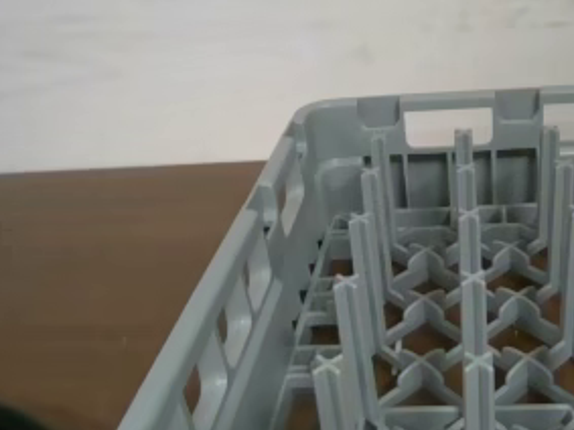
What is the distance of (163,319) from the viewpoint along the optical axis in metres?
0.452

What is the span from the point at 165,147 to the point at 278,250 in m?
0.342

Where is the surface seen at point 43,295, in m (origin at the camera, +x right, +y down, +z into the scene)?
(-0.169, 0.057, 0.506)

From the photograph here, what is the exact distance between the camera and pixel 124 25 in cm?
63.1

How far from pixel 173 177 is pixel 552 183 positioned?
0.366 metres

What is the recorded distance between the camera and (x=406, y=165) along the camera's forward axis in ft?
1.591

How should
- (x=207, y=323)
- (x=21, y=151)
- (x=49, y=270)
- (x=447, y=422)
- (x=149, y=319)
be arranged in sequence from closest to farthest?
1. (x=207, y=323)
2. (x=447, y=422)
3. (x=149, y=319)
4. (x=49, y=270)
5. (x=21, y=151)

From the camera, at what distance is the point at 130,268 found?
0.520m

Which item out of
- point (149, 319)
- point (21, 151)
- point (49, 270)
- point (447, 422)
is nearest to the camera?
point (447, 422)

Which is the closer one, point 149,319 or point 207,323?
point 207,323

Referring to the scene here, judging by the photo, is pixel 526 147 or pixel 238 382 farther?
pixel 526 147

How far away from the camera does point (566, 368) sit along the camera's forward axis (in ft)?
1.076

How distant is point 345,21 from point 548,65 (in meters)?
0.184

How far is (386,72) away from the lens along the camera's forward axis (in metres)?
0.595

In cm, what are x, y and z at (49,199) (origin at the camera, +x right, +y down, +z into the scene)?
(-21.4, -1.4, 65.8)

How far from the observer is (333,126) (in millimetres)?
474

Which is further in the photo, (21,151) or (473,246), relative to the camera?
(21,151)

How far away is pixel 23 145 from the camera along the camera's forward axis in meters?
0.713

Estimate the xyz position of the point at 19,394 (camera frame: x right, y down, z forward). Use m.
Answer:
(-0.151, 0.104, 0.409)

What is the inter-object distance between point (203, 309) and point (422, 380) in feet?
0.412

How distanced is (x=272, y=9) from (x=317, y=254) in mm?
252

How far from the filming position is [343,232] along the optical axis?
48.2cm

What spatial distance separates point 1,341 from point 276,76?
0.316 meters
